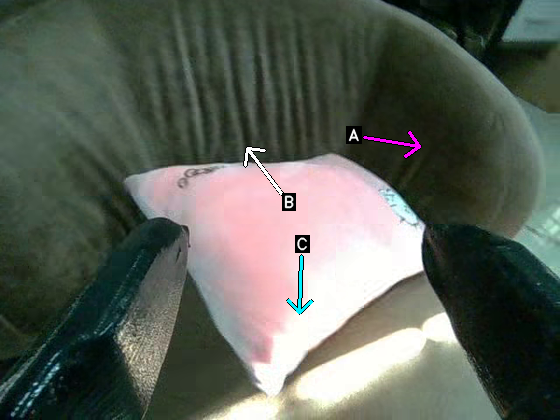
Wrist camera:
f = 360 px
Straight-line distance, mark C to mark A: 366 millimetres.
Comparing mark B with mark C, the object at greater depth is mark B.
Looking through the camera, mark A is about 578 millimetres away.
